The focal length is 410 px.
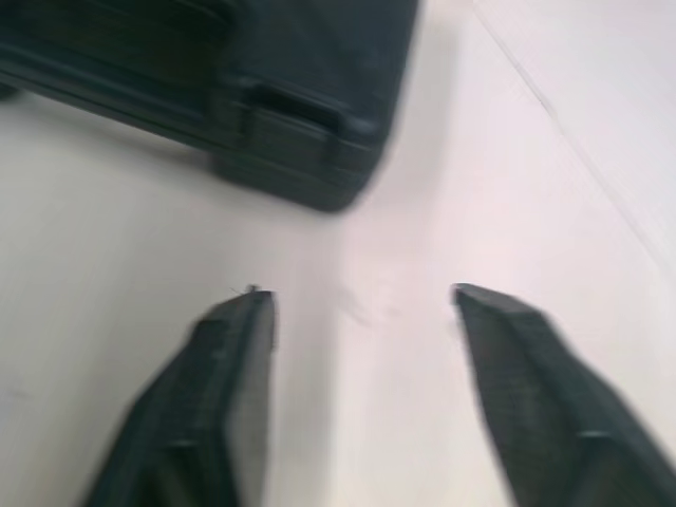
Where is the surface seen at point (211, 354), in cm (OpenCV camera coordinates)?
(-2.0, 1.6, 6.6)

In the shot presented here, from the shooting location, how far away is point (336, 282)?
0.540 feet

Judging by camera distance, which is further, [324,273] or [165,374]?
[324,273]

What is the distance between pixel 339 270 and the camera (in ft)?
0.548

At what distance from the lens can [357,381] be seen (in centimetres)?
14.5

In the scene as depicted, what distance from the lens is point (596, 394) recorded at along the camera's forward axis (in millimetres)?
61

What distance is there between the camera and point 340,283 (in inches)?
6.49

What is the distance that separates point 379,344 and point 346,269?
0.107 ft

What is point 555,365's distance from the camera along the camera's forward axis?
0.211ft

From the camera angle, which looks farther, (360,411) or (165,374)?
(360,411)

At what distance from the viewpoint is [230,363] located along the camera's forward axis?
0.064 metres

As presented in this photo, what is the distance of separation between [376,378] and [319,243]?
0.057 m

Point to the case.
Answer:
[212,63]

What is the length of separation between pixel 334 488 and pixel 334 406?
0.082 feet

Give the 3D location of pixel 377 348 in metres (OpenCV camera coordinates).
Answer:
(0.015, 0.034, 0.153)

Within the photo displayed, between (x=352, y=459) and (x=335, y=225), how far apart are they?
0.291 ft

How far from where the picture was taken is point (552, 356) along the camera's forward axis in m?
0.066
